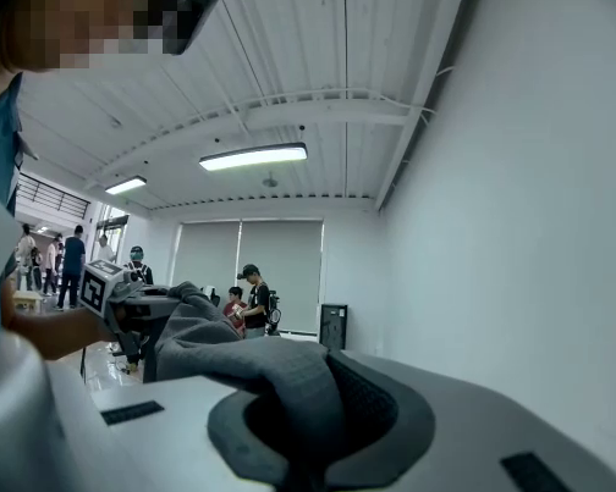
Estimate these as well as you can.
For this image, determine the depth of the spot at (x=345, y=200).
3.31 m
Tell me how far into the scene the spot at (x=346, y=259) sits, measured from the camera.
3.08 m
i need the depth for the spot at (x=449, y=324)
0.92 m
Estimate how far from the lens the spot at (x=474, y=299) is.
0.70 m
